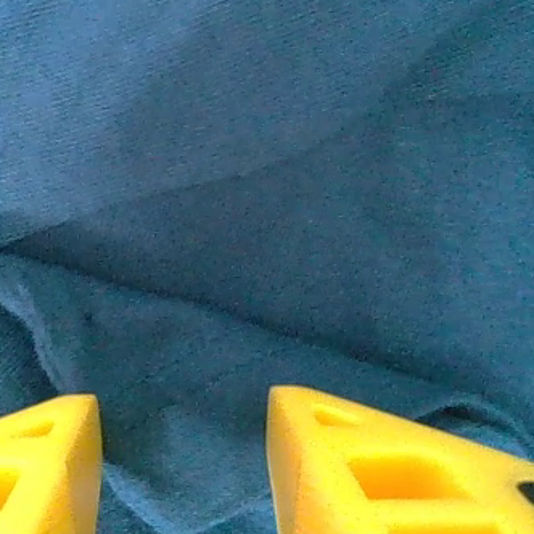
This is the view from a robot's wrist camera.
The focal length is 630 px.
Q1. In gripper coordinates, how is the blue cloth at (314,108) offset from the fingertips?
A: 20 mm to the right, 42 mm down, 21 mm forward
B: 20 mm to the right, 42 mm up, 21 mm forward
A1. B

